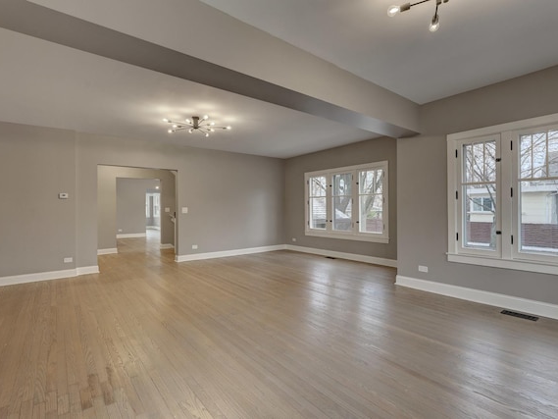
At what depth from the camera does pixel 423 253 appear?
4.44 metres

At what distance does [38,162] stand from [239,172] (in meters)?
4.40

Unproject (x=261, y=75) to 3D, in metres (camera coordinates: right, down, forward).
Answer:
(-0.16, -1.17, 2.42)

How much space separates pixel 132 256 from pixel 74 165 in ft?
10.1

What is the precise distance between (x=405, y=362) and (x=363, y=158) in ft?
16.8

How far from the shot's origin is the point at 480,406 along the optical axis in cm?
186

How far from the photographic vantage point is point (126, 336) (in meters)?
2.81

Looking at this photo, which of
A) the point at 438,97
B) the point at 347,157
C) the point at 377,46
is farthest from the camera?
the point at 347,157

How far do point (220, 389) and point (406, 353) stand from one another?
164 centimetres

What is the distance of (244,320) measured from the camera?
325 centimetres

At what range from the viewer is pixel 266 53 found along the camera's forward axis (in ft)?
8.13

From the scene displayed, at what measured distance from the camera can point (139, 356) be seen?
2416mm

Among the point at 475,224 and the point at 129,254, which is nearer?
the point at 475,224

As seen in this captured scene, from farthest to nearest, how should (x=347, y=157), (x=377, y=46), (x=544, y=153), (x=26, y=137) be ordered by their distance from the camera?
1. (x=347, y=157)
2. (x=26, y=137)
3. (x=544, y=153)
4. (x=377, y=46)

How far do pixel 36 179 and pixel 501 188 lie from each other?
7.42 meters

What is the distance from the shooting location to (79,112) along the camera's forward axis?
168 inches

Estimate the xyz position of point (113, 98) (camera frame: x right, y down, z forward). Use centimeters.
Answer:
(-228, -152, 375)

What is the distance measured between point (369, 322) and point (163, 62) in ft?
10.7

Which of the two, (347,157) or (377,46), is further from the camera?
(347,157)

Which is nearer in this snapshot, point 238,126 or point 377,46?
point 377,46

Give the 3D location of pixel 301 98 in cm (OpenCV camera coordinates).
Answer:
(23, -115, 290)

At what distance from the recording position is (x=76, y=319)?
322 centimetres

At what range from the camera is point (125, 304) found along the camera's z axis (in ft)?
12.3
